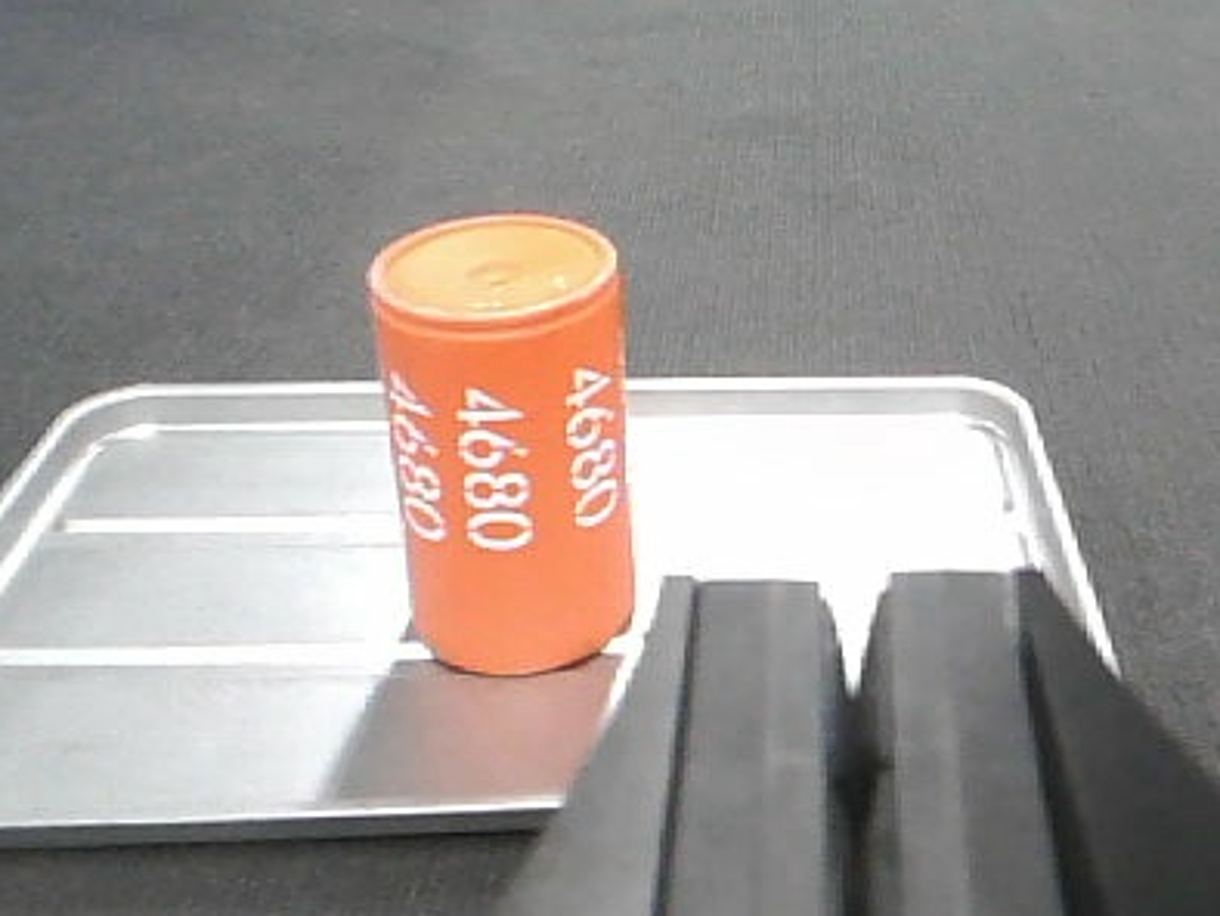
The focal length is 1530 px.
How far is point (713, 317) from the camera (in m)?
0.44
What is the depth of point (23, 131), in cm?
55.3
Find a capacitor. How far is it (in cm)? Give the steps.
Location: (503, 444)
Edges: (493, 214), (513, 675)
Size in pixels = sqrt((513 - 493)^2 + (675 - 214)^2) = 461 px
Physical size: about 9.1 cm
Distance = focal length * physical size / size in pixels = 1530 * 9.1 / 461 = 30.2 cm
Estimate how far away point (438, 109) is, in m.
0.58
